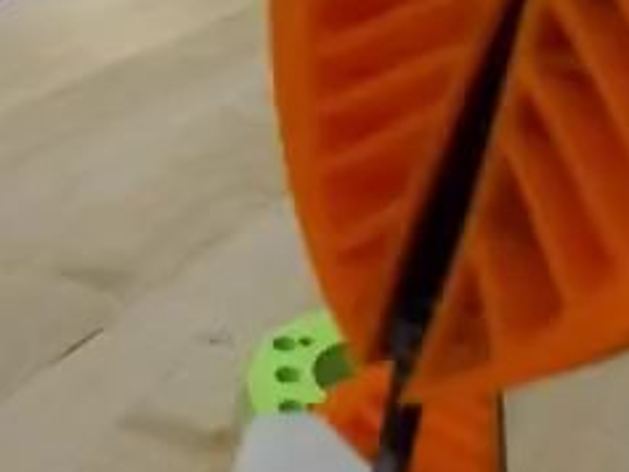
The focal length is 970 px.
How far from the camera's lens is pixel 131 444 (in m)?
0.385

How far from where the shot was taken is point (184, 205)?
1.751 feet

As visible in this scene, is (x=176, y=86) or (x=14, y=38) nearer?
(x=176, y=86)

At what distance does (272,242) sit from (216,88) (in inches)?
7.28

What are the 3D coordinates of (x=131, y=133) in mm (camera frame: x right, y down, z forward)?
(-104, -59, 602)

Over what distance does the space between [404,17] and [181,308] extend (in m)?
0.331

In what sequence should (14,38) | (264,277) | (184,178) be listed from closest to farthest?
(264,277) → (184,178) → (14,38)

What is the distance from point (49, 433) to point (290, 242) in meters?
0.162

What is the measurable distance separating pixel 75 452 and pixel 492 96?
0.288 metres

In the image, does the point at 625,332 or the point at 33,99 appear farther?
the point at 33,99

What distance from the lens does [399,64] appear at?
0.473ft

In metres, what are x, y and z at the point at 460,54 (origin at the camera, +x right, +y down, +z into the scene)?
(0.020, -0.025, 0.135)

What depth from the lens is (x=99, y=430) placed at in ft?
1.281

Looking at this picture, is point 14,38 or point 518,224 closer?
point 518,224

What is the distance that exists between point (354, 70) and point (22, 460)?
0.911ft

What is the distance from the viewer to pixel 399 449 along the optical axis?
10.9cm

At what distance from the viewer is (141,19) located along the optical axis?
75.3 cm

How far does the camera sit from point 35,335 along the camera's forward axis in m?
0.441

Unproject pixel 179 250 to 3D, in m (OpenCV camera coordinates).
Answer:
(-0.064, 0.008, 0.497)

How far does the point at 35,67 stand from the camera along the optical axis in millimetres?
671

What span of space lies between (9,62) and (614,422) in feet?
1.528

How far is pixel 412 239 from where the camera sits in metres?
0.142

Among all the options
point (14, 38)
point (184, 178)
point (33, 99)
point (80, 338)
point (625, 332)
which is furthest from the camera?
point (14, 38)
